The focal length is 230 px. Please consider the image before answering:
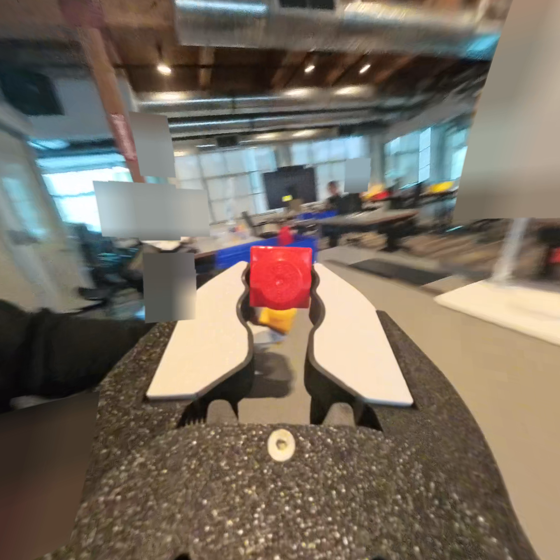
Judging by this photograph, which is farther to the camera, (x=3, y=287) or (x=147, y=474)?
(x=3, y=287)

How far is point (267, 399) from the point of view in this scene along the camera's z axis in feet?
0.92

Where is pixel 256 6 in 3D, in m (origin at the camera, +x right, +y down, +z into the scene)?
(-0.208, -2.397, 2.060)

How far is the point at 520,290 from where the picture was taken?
0.40 meters

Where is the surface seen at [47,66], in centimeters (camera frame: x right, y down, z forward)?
(-283.3, -259.5, 285.8)

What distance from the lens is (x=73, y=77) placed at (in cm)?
317.6

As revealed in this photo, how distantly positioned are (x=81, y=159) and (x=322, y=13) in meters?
4.22

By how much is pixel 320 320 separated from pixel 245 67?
5061mm

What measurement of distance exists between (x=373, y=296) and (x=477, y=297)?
17.1cm

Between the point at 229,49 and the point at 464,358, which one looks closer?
the point at 464,358

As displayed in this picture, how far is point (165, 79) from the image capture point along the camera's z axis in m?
3.81

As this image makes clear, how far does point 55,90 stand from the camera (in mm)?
3186

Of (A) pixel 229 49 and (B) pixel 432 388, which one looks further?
(A) pixel 229 49

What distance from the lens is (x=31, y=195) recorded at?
9.885ft

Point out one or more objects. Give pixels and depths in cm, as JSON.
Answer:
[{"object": "red block", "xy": [280, 277], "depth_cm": 11.4}]

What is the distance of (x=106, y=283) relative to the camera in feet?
2.46

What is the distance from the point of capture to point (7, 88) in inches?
112.36

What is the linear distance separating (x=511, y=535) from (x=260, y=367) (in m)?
0.32
